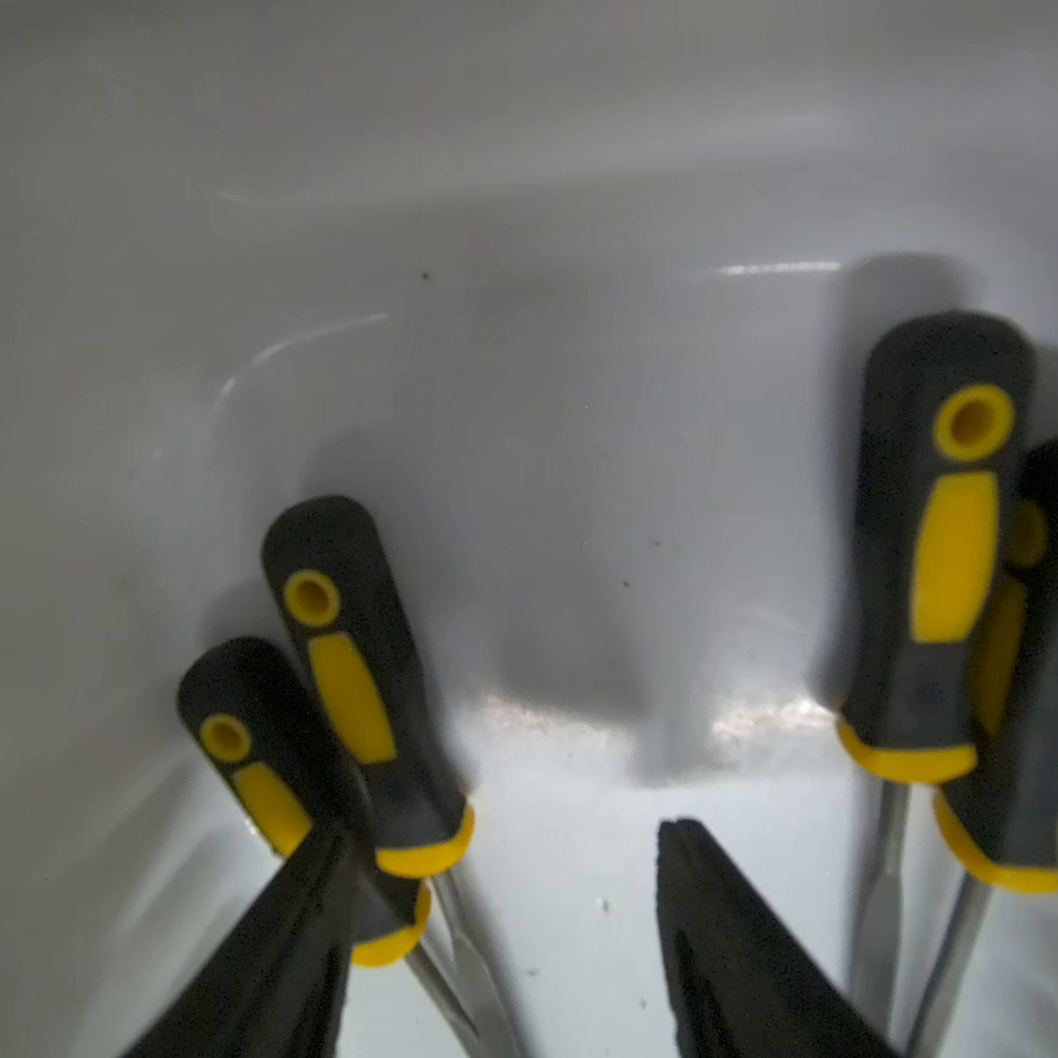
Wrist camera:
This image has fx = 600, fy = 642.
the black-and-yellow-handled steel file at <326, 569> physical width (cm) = 1.5
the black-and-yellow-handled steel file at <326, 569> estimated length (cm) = 6.0
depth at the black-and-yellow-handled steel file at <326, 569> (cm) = 7.8
